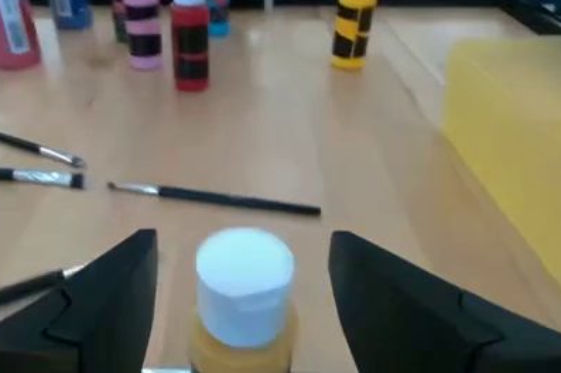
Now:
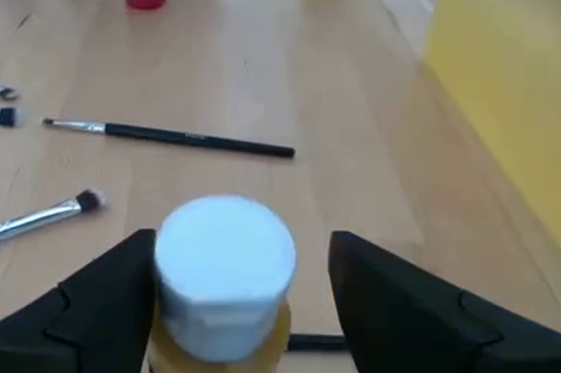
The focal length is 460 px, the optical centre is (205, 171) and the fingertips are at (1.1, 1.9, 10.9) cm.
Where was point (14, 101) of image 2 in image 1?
[83, 168]
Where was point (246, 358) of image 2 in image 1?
[271, 345]
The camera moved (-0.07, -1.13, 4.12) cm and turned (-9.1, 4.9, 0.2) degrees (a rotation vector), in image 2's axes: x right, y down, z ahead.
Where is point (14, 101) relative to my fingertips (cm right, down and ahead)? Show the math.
Same point in image 1: (83, 168)
Lens distortion: small
Without the rotation = (83, 168) rotated by (9.1, -4.9, -0.2) degrees = (38, 94)
Shift in x = 38 − 14 = 24 px
Pixels from centre = 38 − 205 = -167 px
Depth = (focal length × move right − pixels from centre × move ahead) ÷ shift = (460 × (-0.07) − (-167) × 4.12) ÷ 24 = (-32.2 − (-688.04)) ÷ 24 = 655.84 ÷ 24 = 27.3 cm
Right of the camera = (x − centre x) × depth ÷ focal length = (14 − 205) × 27.3 ÷ 460 = -11.3 cm
Down from the camera = (y − centre y) × depth ÷ focal length = (101 − 171) × 27.3 ÷ 460 = -4.2 cm
Offset = (right, down, depth) − fingertips = (-11.3, -4.2, 27.3) − (1.1, 1.9, 10.9) = (-12.4, -6.1, 16.4) cm
If I closed now, would that point be between the fingertips? no
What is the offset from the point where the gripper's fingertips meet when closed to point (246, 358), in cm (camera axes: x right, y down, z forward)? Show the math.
Same point in image 1: (271, 345)
Lens distortion: small
Without the rotation = (271, 345) rotated by (9.1, -4.9, -0.2) degrees = (230, 264)
Shift in y = 264 − 358 = -94 px
Pixels from centre = 264 − 171 = 93 px
Depth = (focal length × move down − pixels from centre × move ahead) ÷ shift = (460 × (-1.13) − 93 × 4.12) ÷ (-94) = (-519.8 − 383.16) ÷ (-94) = -902.96 ÷ (-94) = 9.6 cm
Right of the camera = (x − centre x) × depth ÷ focal length = (246 − 205) × 9.6 ÷ 460 = 0.9 cm
Down from the camera = (y − centre y) × depth ÷ focal length = (358 − 171) × 9.6 ÷ 460 = 3.9 cm
Offset = (right, down, depth) − fingertips = (0.9, 3.9, 9.6) − (1.1, 1.9, 10.9) = (-0.2, 2.0, -1.3) cm
If I closed now, would that point be between the fingertips? maybe
